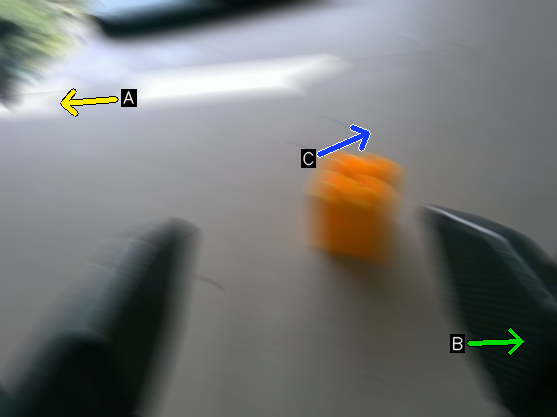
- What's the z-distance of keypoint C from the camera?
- 22.3cm
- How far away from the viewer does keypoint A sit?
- 31.6cm
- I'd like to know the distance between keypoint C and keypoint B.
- 17.7cm
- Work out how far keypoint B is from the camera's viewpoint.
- 6.3cm
